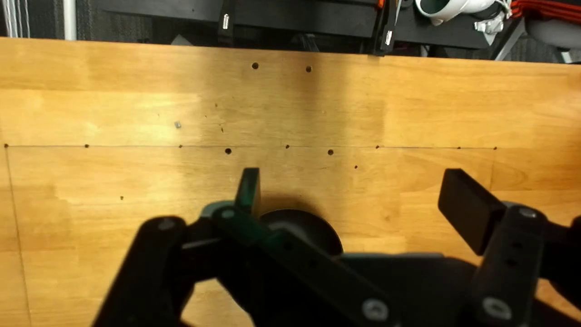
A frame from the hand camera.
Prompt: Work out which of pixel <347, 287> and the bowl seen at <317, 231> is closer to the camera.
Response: Pixel <347, 287>

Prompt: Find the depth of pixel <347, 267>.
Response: Roughly 8.1 centimeters

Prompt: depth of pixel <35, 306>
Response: Roughly 49.9 centimeters

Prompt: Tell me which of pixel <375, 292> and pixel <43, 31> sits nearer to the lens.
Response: Pixel <375, 292>

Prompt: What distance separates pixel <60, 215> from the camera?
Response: Roughly 49.2 centimeters

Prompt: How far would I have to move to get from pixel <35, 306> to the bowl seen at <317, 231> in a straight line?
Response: Roughly 43.8 centimeters

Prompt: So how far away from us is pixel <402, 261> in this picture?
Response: Roughly 9.6 centimeters

